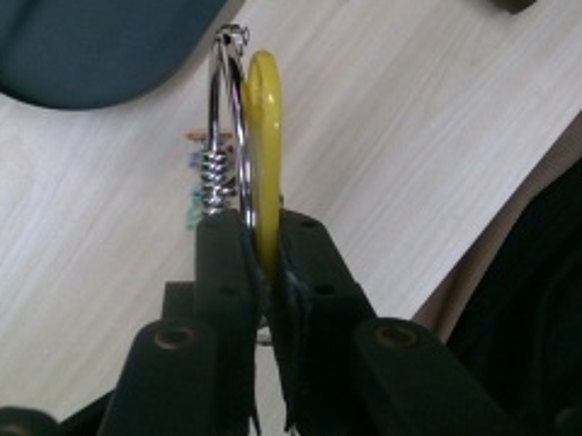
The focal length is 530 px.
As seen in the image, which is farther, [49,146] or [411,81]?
[411,81]

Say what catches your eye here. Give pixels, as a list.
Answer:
- yellow tag (265, 122)
- metal key ring (226, 112)

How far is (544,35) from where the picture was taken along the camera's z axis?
0.324 metres

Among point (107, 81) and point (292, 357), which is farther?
point (107, 81)

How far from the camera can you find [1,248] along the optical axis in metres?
0.281

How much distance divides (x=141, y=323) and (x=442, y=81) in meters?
0.224

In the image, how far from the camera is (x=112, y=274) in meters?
0.298

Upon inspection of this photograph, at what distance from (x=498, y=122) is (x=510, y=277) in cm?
12.9

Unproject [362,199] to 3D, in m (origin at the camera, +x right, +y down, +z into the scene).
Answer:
(0.040, -0.011, 0.320)

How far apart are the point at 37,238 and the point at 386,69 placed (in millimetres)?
221

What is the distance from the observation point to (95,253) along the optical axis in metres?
0.293

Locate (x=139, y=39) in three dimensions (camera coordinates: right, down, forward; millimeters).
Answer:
(-82, -97, 276)

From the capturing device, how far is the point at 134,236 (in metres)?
0.296

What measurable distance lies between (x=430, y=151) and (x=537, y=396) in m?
0.198

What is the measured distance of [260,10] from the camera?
0.288m

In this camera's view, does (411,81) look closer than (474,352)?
Yes

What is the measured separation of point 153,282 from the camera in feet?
0.994

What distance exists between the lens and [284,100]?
11.98 inches
